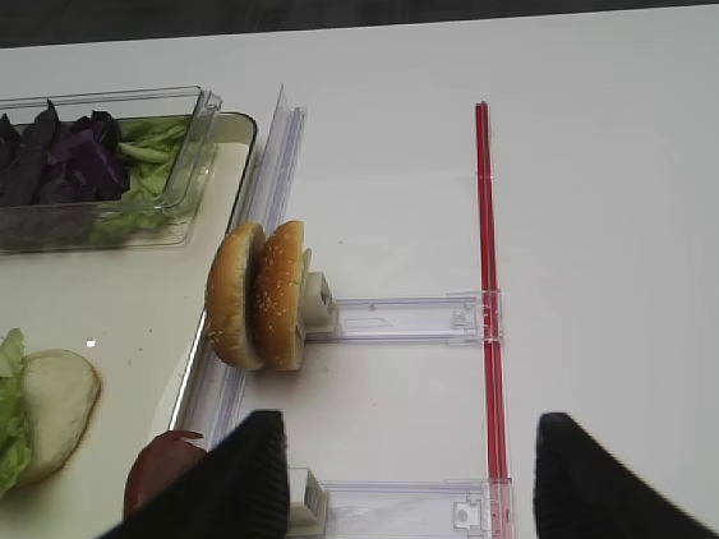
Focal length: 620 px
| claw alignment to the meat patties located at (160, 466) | Left 12 cm / down 12 cm |
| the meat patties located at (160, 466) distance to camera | 30 cm |
